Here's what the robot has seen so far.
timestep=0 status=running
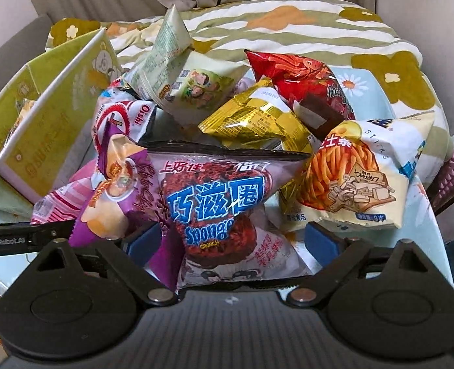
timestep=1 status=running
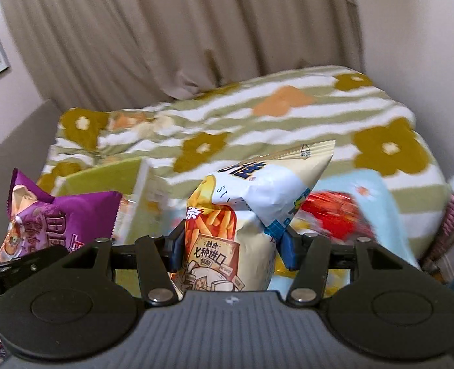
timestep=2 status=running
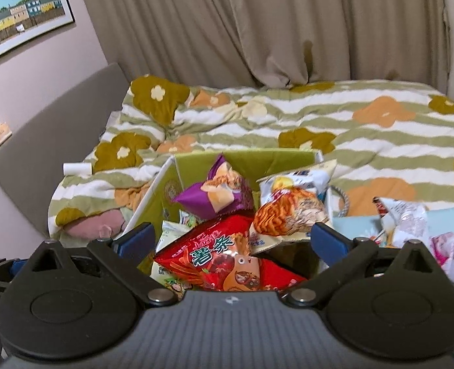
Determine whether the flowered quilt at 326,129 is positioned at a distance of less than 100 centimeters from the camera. yes
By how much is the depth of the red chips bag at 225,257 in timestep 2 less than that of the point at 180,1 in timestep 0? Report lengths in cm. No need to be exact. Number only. 82
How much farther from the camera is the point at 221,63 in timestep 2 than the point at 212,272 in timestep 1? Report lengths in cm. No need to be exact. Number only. 125
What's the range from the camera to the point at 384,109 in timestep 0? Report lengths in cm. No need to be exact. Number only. 24
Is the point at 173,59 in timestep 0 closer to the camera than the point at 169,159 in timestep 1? yes
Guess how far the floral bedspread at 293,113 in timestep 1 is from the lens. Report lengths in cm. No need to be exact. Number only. 93
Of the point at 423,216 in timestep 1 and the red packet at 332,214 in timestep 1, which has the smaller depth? red packet at 332,214 in timestep 1
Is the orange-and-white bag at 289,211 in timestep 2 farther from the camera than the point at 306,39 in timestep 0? no
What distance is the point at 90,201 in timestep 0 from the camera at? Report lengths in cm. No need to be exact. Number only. 17
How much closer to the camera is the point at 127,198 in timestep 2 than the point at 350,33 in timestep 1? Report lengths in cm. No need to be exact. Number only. 26
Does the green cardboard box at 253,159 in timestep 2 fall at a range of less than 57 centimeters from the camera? yes
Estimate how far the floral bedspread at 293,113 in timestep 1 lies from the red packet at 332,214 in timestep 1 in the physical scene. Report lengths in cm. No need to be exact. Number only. 72
